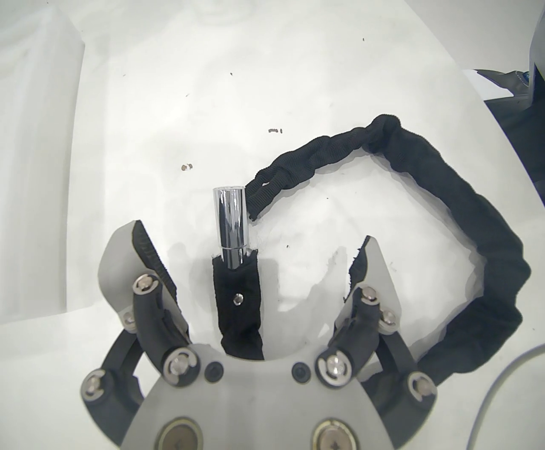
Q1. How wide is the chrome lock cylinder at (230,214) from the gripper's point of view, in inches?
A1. 0.7in.

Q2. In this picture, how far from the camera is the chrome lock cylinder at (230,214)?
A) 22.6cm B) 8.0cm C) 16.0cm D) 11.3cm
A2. D)

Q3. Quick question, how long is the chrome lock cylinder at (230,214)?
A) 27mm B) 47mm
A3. B)

